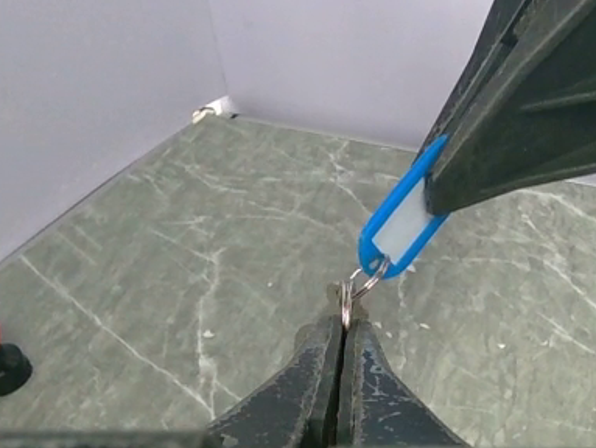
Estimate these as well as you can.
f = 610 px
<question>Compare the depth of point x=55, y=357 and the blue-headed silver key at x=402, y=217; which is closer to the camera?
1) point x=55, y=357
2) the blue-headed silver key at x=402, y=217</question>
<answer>2) the blue-headed silver key at x=402, y=217</answer>
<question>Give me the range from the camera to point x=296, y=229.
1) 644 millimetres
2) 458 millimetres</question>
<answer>1) 644 millimetres</answer>
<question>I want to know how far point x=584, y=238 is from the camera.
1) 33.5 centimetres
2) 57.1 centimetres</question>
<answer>2) 57.1 centimetres</answer>
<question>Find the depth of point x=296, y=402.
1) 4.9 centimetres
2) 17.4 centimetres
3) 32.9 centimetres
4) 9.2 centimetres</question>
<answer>4) 9.2 centimetres</answer>
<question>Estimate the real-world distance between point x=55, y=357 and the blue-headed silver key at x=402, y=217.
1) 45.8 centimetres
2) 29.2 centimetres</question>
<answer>1) 45.8 centimetres</answer>
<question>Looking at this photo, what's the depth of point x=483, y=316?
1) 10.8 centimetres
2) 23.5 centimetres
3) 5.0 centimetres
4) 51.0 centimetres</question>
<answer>4) 51.0 centimetres</answer>
